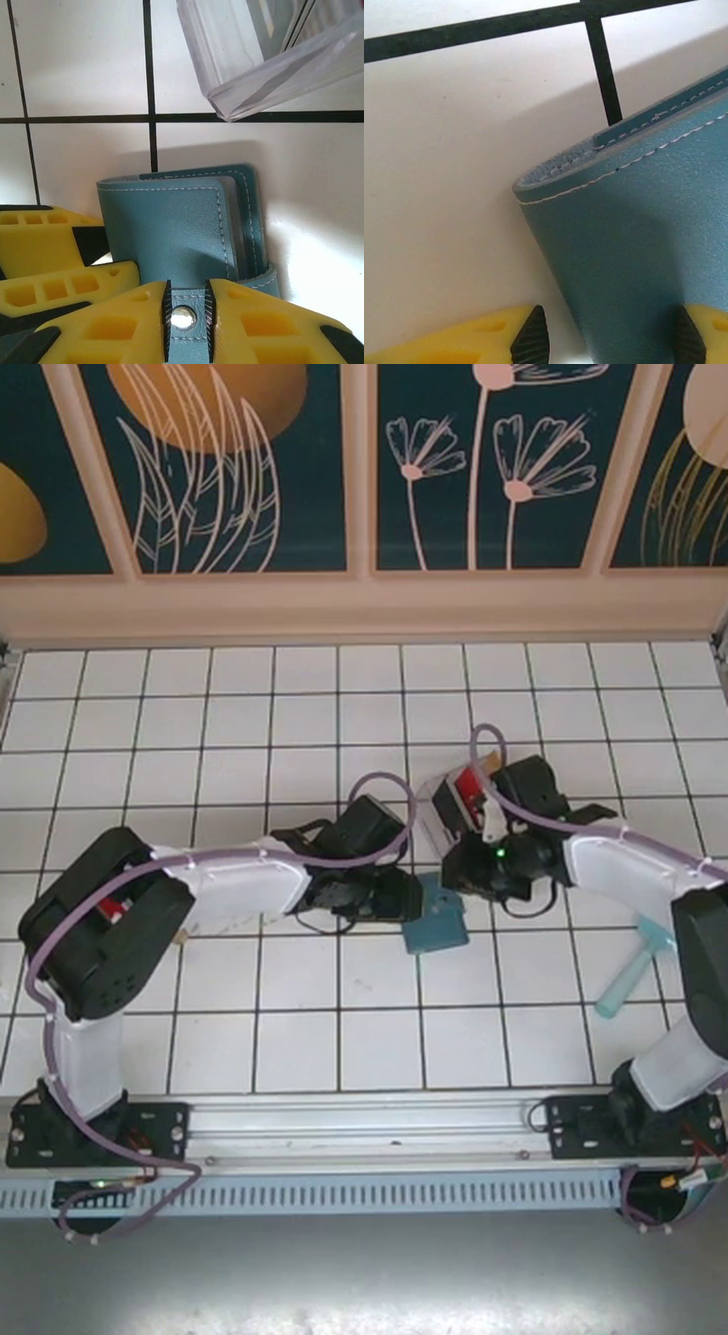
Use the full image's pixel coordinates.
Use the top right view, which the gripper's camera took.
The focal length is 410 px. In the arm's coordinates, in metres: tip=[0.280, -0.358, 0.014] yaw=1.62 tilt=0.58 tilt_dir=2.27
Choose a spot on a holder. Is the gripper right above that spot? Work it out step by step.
Holder: at (710, 211)
Spot straight below the gripper: (609, 322)
Error right in the picture ≈ 0.019 m
Error up in the picture ≈ 0.026 m
Picture right, in the arm's axes = (cos(yaw), sin(yaw)) = (cos(1.62), sin(1.62)) = (-0.049, 0.999)
Picture up, in the arm's axes = (-sin(yaw), cos(yaw)) = (-0.999, -0.049)
Move = error right * picture right + error up * picture up = 0.019 * (-0.049, 0.999) + 0.026 * (-0.999, -0.049) = (-0.027, 0.018) m
Target = tip + move = (0.280, -0.358) + (-0.027, 0.018) = (0.253, -0.340) m
Distance to move = sqrt((-0.027)^2 + 0.018^2) = 0.032 m
Lined up (within 0.02 m)? 0.032 >= 0.02, so no
